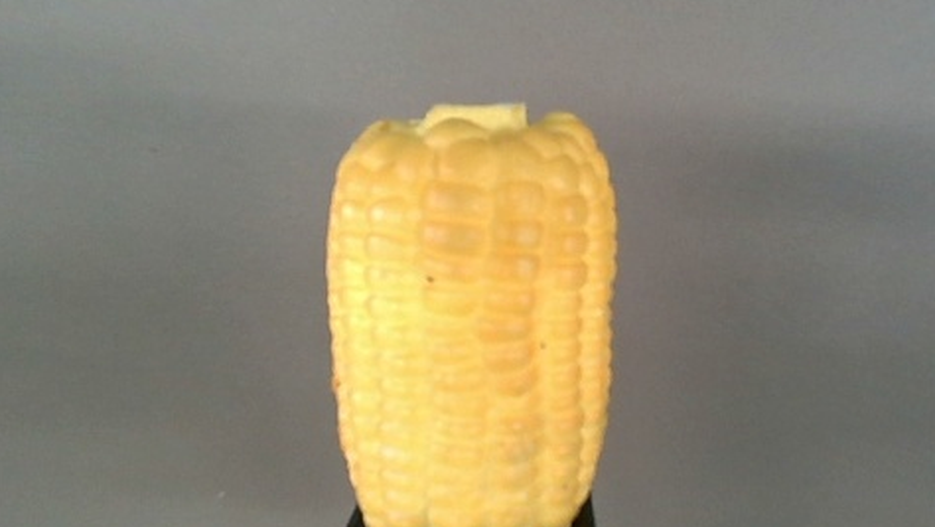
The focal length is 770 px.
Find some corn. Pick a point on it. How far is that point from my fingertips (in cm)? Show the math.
Where the fingertips would meet: at (483, 520), depth ≈ 16.4 cm
Corn: at (474, 214), depth ≈ 11.1 cm
Ahead = object depth − fingertip depth = 11.1 − 16.4 = -5.3 cm
Right of the fingertips ≈ 0.2 cm
Down from the fingertips ≈ -6.4 cm
Straight-line distance = √(ahead² + right² + down²) = √((-5.3)² + 0.2² + (-6.4)²) = 8.3 cm
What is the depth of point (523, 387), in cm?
11.8
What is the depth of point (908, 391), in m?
0.307
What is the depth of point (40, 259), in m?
0.294
